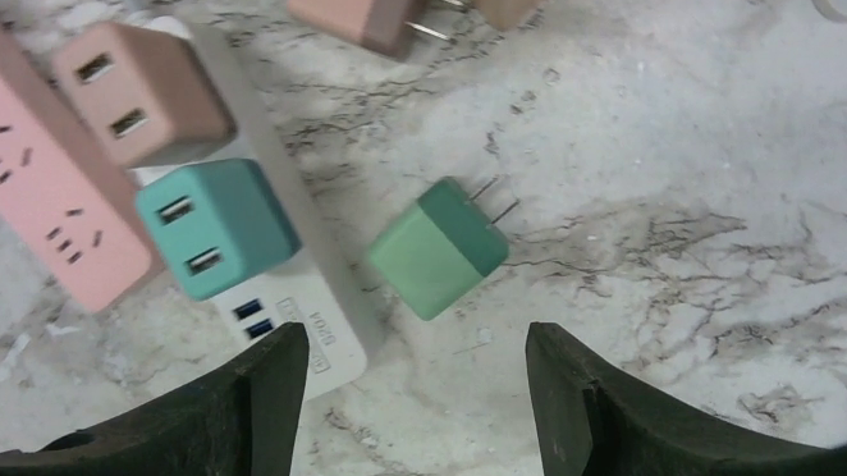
> How far sideways must you move the gripper to be aligned with the pink power strip at pixel column 19, row 160, in m?
Left: 0.165 m
> How far away from the fingertips is the teal plug at pixel column 215, row 227, in m?
0.074 m
> How far does the brown plug at pixel column 141, row 94 sit from the gripper fingertips, in m?
0.110 m
> Please estimate how far the green plug at pixel column 439, row 247 lies ahead of the gripper tips along its pointing axis. Answer in m.
0.063 m
> What's the distance from the claw tips to the white power strip at pixel column 326, row 325, in m?
0.086 m
